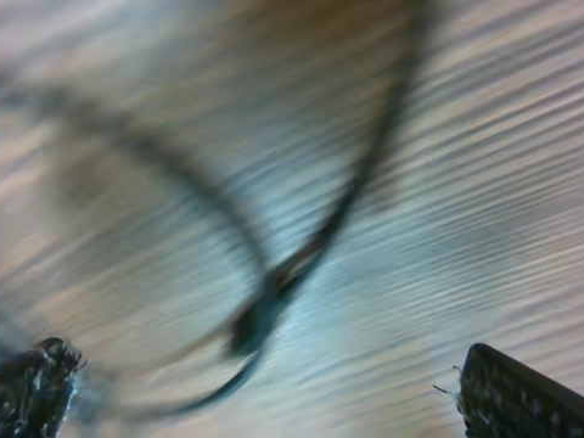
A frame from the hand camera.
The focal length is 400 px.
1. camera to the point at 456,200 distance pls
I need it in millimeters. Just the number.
121
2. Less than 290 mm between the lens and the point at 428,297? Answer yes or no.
Yes
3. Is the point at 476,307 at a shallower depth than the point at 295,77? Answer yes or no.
No
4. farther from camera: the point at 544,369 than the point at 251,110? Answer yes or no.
Yes
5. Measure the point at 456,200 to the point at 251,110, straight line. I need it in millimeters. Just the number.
67
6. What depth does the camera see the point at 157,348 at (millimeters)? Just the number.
154
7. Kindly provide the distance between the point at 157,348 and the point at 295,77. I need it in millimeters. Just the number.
116
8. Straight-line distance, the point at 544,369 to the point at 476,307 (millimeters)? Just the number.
54
